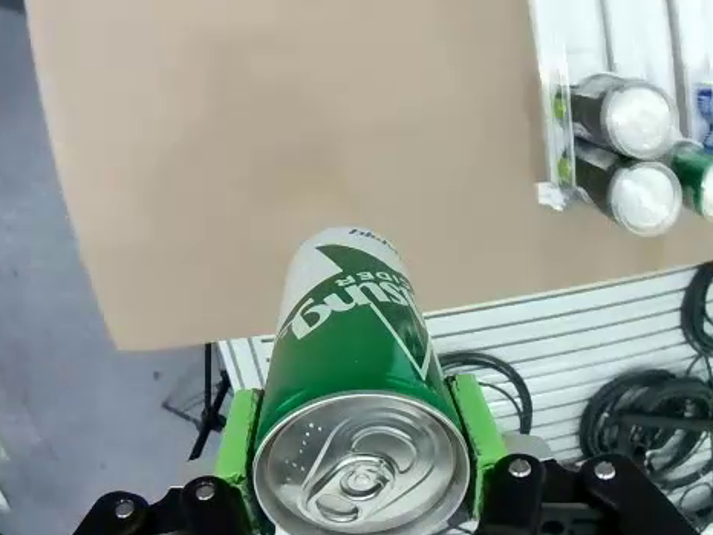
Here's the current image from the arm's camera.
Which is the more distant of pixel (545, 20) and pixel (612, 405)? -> Pixel (612, 405).
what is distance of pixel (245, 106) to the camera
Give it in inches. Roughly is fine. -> 19 in.
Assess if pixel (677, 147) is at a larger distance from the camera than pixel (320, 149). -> No.
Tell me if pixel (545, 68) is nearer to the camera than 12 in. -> No.
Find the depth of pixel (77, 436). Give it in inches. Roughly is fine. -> 70 in.
